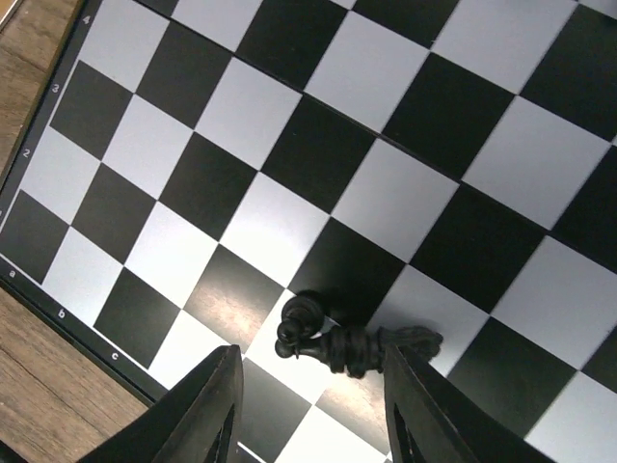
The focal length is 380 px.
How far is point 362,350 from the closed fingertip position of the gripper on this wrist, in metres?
0.029

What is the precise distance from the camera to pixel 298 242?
0.138 metres

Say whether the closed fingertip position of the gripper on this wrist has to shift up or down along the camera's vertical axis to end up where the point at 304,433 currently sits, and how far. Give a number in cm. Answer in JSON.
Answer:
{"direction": "down", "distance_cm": 4.2}

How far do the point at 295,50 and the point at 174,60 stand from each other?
0.050m

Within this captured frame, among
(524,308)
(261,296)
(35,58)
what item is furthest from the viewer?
(35,58)

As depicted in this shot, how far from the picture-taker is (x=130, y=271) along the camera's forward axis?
0.155 m

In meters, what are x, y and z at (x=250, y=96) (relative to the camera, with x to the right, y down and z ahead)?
(-0.021, -0.050, 0.140)

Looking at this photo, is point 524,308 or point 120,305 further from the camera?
point 120,305

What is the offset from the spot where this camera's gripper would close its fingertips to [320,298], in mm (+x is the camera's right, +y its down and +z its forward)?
(3, -10, 42)

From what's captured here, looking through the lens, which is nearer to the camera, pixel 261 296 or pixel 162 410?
pixel 162 410

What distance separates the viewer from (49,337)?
18.8 cm

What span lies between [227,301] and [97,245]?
0.206ft

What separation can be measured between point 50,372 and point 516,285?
0.709 feet

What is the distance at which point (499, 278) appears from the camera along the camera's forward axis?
12.3 cm

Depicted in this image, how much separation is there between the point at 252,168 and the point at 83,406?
0.149 m

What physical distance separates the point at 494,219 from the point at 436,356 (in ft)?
0.165

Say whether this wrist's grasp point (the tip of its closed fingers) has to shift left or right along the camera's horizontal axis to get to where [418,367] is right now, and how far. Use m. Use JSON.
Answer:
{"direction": "right", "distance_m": 0.021}

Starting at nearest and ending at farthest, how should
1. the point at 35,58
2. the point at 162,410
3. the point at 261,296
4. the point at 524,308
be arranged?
1. the point at 162,410
2. the point at 524,308
3. the point at 261,296
4. the point at 35,58

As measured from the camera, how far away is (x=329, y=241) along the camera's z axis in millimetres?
136

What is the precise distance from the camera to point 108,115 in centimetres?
15.5

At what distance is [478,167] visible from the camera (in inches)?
4.86

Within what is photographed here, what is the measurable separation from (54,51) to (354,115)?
0.153 meters

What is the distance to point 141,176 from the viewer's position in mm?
152

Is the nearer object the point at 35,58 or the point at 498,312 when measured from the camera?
the point at 498,312

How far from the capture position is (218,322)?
14.7 cm

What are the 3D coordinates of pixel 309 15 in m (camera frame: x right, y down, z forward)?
(0.001, -0.077, 0.134)

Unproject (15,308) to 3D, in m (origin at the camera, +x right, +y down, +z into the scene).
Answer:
(-0.150, 0.039, 0.191)
